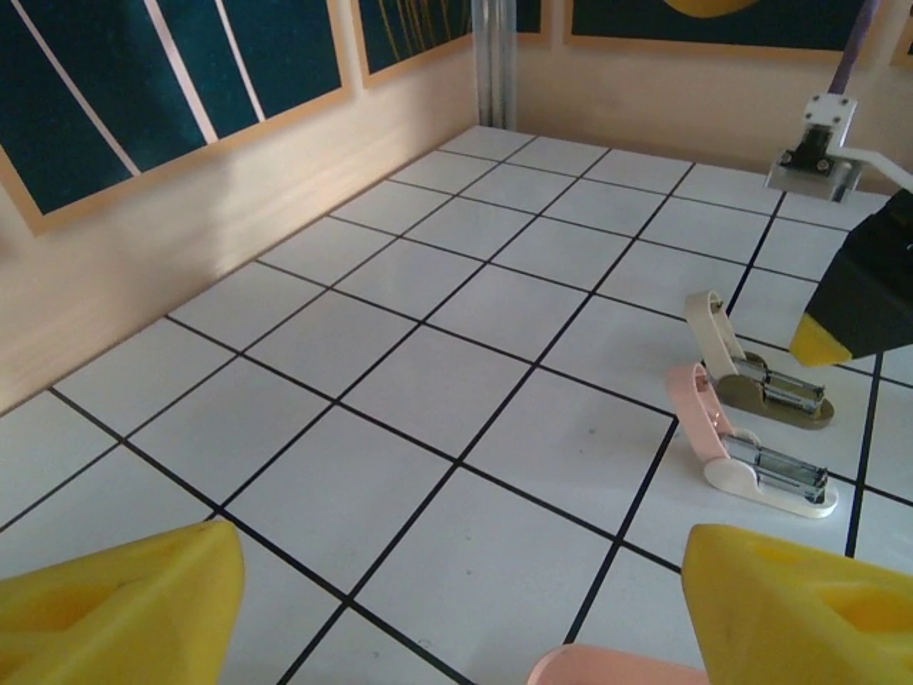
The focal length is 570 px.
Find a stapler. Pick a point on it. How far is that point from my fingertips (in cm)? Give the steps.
Where the fingertips would meet: pixel (462, 551), depth ≈ 9.4 cm
Stapler: pixel (749, 386), depth ≈ 34.6 cm
Ahead = object depth − fingertip depth = 34.6 − 9.4 = 25.2 cm
Right of the fingertips ≈ 18.1 cm
Down from the fingertips ≈ -0.9 cm
Distance = √(ahead² + right² + down²) = √(25.2² + 18.1² + (-0.9)²) = 31.0 cm
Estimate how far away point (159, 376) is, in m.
0.42
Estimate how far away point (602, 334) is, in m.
0.42
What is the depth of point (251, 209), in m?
0.53
